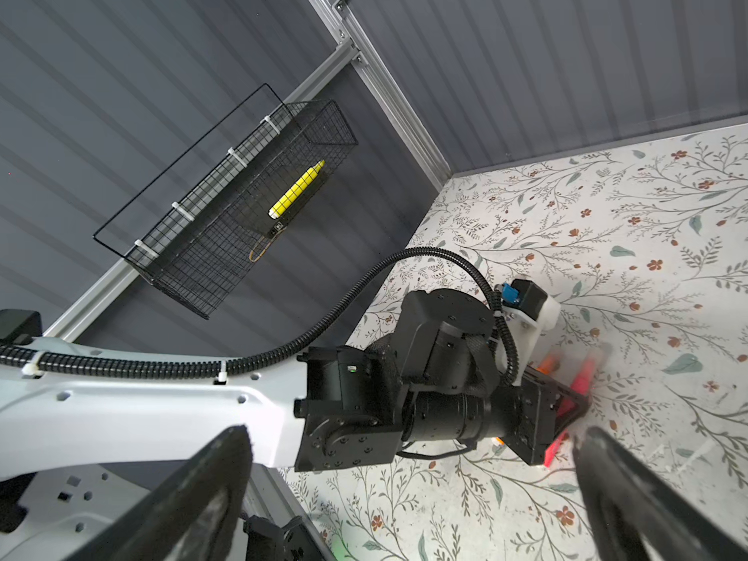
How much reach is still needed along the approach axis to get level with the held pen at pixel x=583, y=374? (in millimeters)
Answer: About 227 millimeters, forward only.
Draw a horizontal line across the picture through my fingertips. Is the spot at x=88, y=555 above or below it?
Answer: The spot at x=88, y=555 appears below the fingertips in the picture.
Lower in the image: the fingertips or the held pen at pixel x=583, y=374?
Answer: The fingertips are lower in the image.
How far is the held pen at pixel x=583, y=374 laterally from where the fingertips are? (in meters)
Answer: From here, 0.189 meters to the right.
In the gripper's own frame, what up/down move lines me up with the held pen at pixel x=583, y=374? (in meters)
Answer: The gripper should go 0.198 meters down.
